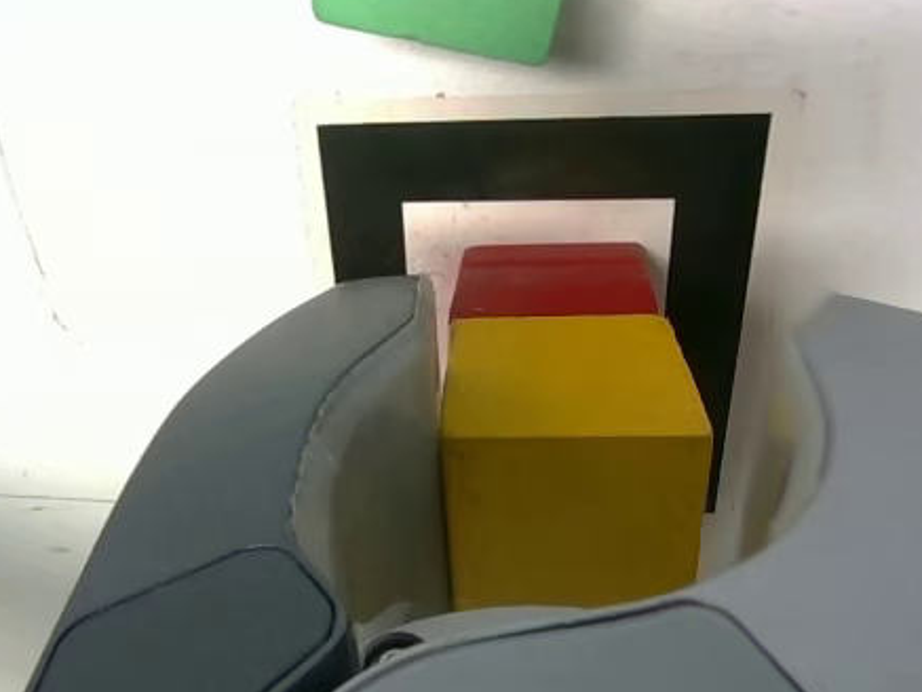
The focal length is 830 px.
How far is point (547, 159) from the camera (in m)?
0.182
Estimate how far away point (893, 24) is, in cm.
16.0
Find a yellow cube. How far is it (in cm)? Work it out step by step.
Position in the image: (572, 420)
Endpoints: (444, 464), (710, 457)
Size in the image = √((710 - 444)² + (464 - 457)²) = 266 px
True size ≈ 3.8 cm
Distance = focal length × true size / size in the image = 830 × 3.8 / 266 = 11.9 cm
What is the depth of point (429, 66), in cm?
17.5
